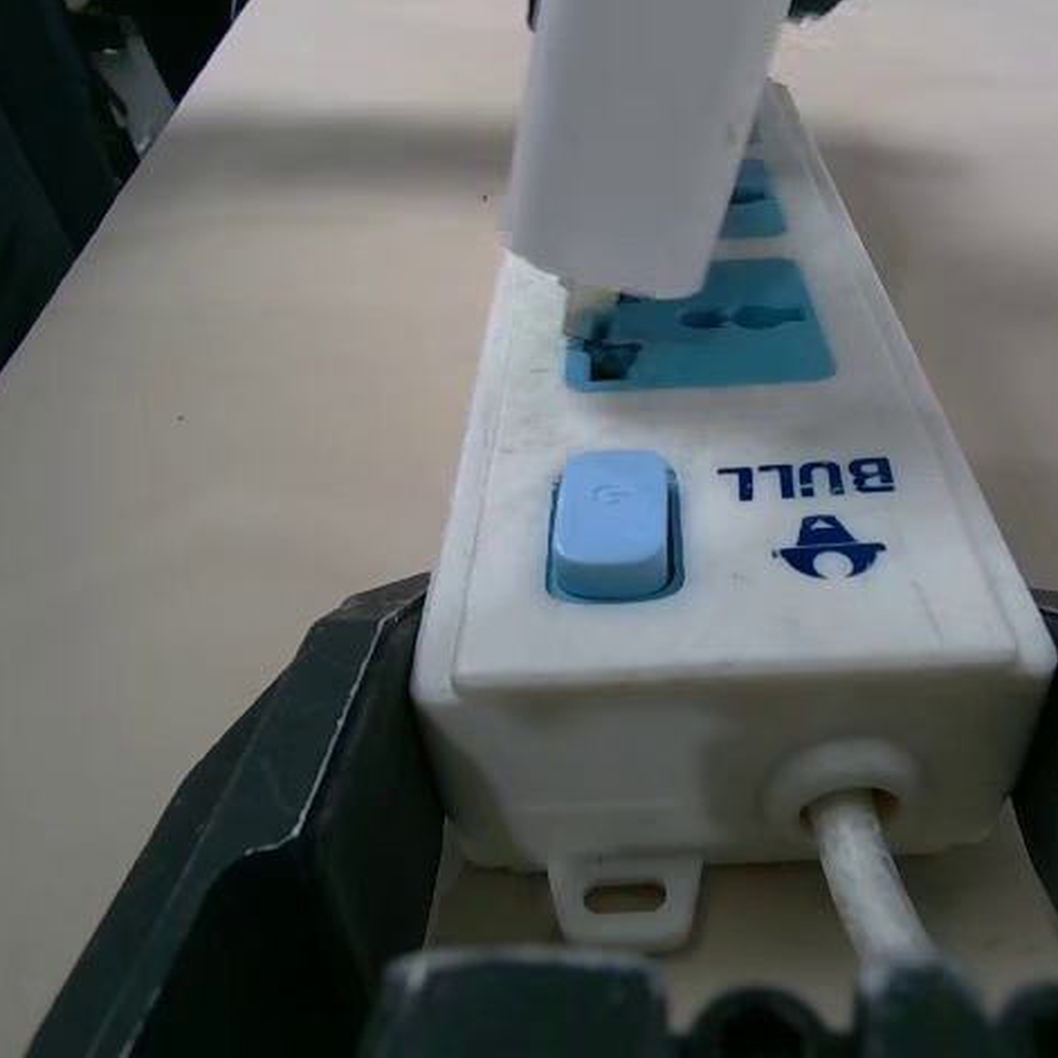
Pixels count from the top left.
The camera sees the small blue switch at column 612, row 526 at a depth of 7.8 centimetres.
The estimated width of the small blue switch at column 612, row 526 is 1.0 centimetres.
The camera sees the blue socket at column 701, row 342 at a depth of 10.7 centimetres.
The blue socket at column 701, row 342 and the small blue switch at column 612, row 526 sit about 3.8 centimetres from each other.
